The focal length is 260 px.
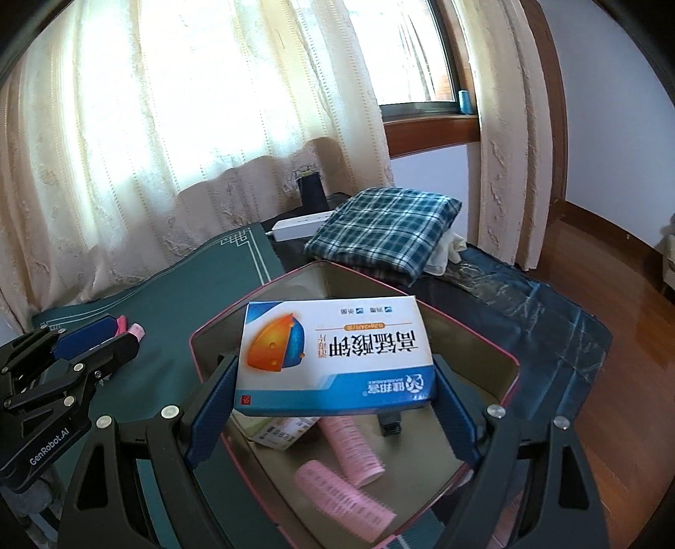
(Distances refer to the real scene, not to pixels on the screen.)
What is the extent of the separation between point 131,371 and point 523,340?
1.670 ft

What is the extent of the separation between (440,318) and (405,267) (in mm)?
84

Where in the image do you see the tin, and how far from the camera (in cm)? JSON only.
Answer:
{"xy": [511, 389], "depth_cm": 12.4}

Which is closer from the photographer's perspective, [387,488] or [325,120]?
[387,488]

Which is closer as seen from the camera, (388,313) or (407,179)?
(388,313)

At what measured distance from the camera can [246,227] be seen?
0.587 m

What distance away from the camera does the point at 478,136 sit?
79.2 cm

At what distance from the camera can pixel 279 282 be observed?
28.3 cm

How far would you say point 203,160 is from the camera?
48.5cm

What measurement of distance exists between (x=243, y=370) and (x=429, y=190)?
0.932 m

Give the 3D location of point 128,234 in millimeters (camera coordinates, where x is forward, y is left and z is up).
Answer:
(450, 467, 124)

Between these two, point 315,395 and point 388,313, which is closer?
point 315,395

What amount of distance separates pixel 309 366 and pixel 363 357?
2.2cm

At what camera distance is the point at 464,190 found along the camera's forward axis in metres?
0.920

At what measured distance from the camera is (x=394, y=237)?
0.957 ft

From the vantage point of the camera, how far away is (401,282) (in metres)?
0.279

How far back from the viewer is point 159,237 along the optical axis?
506 millimetres

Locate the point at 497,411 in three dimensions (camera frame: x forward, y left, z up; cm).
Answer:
(6.6, -5.5, -4.1)
